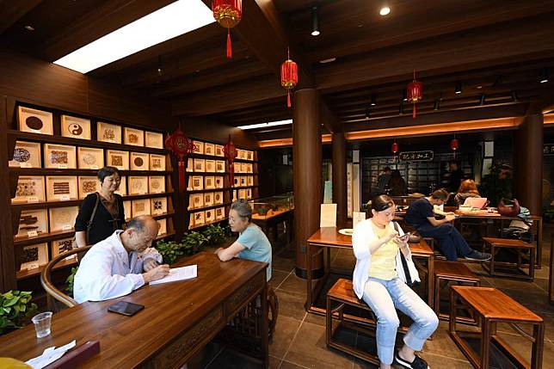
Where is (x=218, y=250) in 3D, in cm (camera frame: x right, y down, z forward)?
(-48, 54, 188)

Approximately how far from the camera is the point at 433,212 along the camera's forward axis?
3252 millimetres

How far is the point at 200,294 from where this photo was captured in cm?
129

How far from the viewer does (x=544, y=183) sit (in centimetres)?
772

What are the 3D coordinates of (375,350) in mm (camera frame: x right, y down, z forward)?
(861, 1452, 2006)

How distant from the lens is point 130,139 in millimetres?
3916

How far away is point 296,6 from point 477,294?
9.95 ft

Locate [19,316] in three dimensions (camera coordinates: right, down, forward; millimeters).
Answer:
(-1961, 1002, 1746)

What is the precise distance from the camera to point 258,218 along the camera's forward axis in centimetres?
454

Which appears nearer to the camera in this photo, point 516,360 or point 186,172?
point 516,360

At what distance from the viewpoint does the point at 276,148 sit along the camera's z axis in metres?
7.86

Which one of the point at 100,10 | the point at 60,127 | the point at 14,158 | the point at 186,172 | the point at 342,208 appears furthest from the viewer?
the point at 342,208

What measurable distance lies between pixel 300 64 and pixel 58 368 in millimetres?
3162

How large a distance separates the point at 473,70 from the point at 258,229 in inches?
163

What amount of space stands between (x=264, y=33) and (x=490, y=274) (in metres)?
4.46

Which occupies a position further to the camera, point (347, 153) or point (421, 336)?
point (347, 153)

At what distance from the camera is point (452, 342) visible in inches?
82.4

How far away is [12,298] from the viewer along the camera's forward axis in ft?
5.56

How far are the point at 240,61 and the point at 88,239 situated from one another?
2.84m

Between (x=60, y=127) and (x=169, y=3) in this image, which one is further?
(x=60, y=127)

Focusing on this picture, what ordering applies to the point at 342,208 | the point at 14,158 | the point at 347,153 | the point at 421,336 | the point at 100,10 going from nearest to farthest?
the point at 421,336, the point at 100,10, the point at 14,158, the point at 342,208, the point at 347,153

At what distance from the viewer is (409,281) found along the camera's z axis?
6.44ft

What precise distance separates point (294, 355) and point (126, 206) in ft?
11.3
